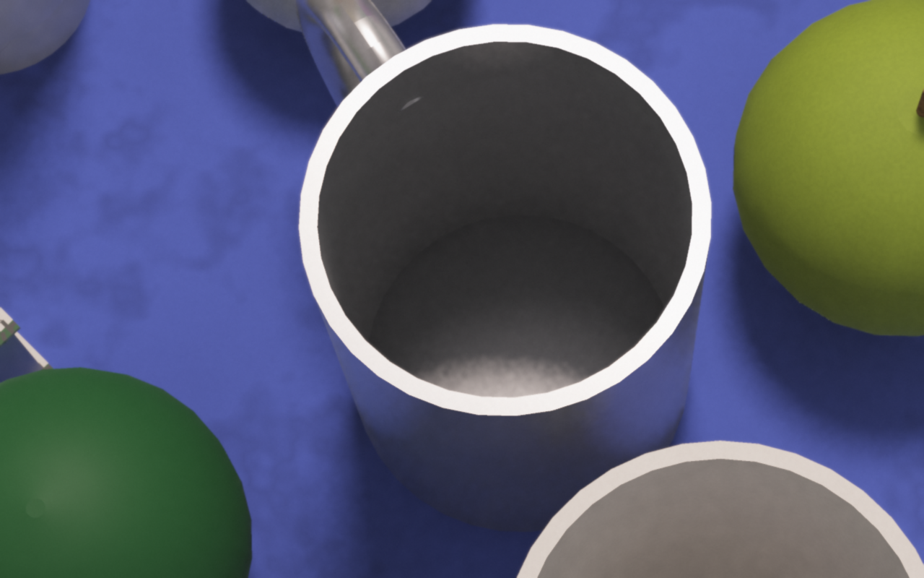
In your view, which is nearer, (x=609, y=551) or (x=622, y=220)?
(x=609, y=551)

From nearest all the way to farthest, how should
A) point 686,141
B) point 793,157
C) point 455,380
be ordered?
point 686,141 → point 793,157 → point 455,380

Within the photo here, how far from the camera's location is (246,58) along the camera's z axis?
524 millimetres

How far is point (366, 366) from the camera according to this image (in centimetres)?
40.3

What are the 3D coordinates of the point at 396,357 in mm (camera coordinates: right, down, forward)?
(-13, 14, 499)

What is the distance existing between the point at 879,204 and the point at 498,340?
90mm

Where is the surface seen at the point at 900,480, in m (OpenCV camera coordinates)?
(0.088, 0.038, 0.490)

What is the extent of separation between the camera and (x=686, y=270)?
1.325 feet

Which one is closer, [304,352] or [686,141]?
[686,141]

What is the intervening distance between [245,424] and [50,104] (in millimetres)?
83

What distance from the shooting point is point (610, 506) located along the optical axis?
40.8 centimetres

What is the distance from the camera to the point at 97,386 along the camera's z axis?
44.8 cm

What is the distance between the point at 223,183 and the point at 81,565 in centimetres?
11.4

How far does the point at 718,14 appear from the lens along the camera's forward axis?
0.521 metres

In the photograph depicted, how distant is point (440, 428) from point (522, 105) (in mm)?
66

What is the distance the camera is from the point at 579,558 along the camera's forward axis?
418 mm

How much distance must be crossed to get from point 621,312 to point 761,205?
0.048 meters

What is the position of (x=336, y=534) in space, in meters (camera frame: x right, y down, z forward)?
(-0.025, 0.049, 0.493)

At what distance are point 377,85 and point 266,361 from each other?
0.104m

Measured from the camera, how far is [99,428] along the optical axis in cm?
43.8

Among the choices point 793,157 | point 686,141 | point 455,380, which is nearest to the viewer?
point 686,141

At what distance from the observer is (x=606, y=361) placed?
49.6 cm
